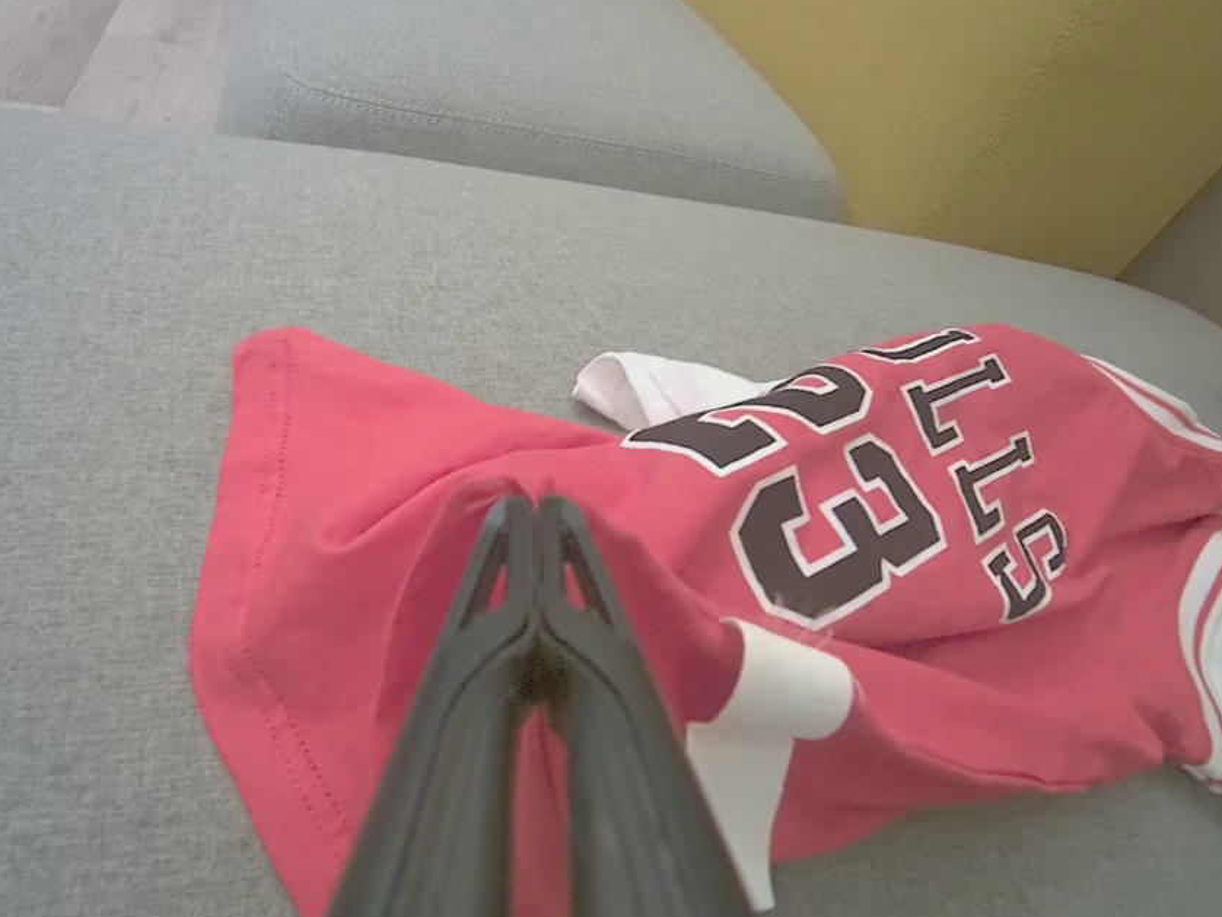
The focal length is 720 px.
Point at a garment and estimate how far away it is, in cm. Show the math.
Position in the image: (944, 580)
Opposite edges: (807, 370), (817, 851)
Size in pixels = √((817 - 807)² + (851 - 370)²) = 481 px
True size ≈ 13.8 cm
Depth = focal length · true size / size in pixels = 720 · 13.8 / 481 = 20.7 cm
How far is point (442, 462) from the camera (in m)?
0.203
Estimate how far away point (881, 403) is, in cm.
23.3
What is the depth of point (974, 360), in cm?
26.7
